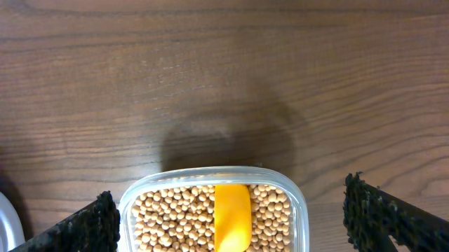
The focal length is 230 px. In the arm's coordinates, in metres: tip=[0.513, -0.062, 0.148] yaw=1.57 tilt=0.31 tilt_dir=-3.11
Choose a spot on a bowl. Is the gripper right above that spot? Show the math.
Bowl: at (222, 175)
Where the gripper would land: (224, 140)
Error right in the image ≈ -0.002 m
Error up in the image ≈ -0.016 m
Image right, in the arm's axes = (cos(yaw), sin(yaw)) = (cos(1.57), sin(1.57)) = (0.001, 1.000)
Image up, in the arm's axes = (-sin(yaw), cos(yaw)) = (-1.000, 0.001)
Move = error right × image right + error up × image up = -0.002 × (0.001, 1.000) + (-0.016) × (-1.000, 0.001) = (0.016, -0.002) m
Goal = tip + move = (0.513, -0.062) + (0.016, -0.002) = (0.529, -0.064) m
Distance to move = √(0.016² + (-0.002)²) = 0.016 m
Lined up (within 0.02 m)? 0.016 < 0.02, so yes
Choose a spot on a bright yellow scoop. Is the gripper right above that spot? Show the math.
Bright yellow scoop: at (233, 202)
Where the gripper would land: (224, 140)
Error right in the image ≈ 0.007 m
Error up in the image ≈ -0.040 m
Image right, in the arm's axes = (cos(yaw), sin(yaw)) = (cos(1.57), sin(1.57)) = (0.001, 1.000)
Image up, in the arm's axes = (-sin(yaw), cos(yaw)) = (-1.000, 0.001)
Move = error right × image right + error up × image up = 0.007 × (0.001, 1.000) + (-0.040) × (-1.000, 0.001) = (0.040, 0.007) m
Goal = tip + move = (0.513, -0.062) + (0.040, 0.007) = (0.553, -0.055) m
Distance to move = √(0.040² + 0.007²) = 0.041 m
Lined up (within 0.02 m)? 0.041 ≥ 0.02, so no
